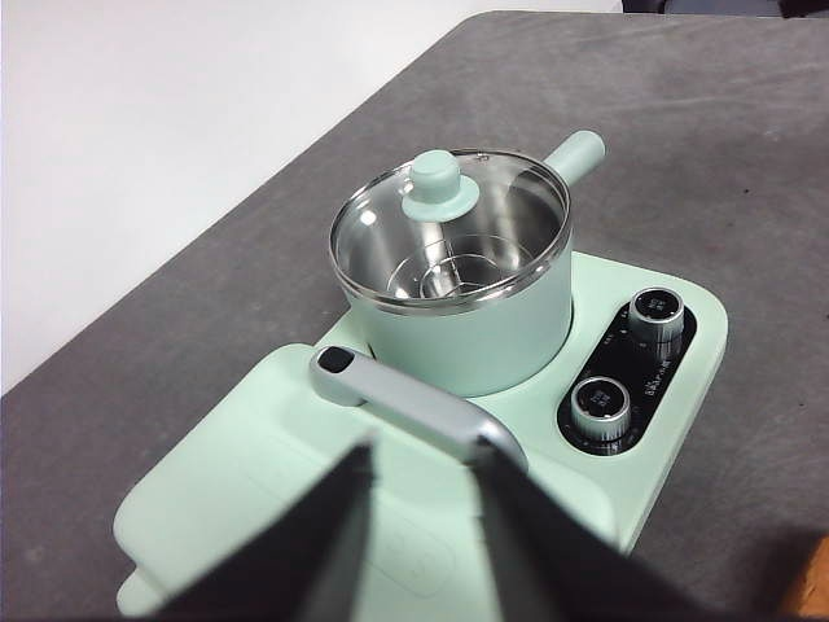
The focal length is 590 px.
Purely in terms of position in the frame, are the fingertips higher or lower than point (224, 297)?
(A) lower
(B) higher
A
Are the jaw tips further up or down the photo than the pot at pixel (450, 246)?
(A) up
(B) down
B
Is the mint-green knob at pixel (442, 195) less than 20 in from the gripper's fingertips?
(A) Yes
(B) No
A
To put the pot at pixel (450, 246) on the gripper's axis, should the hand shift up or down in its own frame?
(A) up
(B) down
B
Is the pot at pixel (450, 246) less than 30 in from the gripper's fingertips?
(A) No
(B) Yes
B
